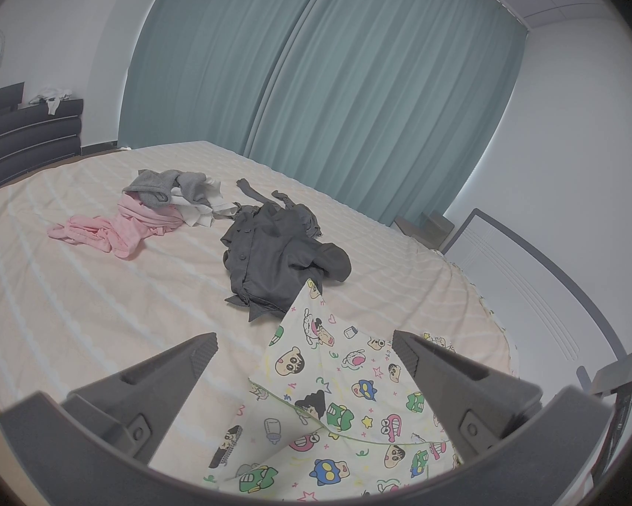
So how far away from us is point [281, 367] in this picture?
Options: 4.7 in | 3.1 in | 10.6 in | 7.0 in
10.6 in
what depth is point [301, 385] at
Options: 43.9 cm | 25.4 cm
25.4 cm
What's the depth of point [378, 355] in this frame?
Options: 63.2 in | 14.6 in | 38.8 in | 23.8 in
14.6 in
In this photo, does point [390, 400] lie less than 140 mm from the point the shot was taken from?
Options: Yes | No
No
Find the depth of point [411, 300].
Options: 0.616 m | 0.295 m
0.616 m
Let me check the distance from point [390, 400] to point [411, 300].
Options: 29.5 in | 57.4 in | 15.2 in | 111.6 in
15.2 in
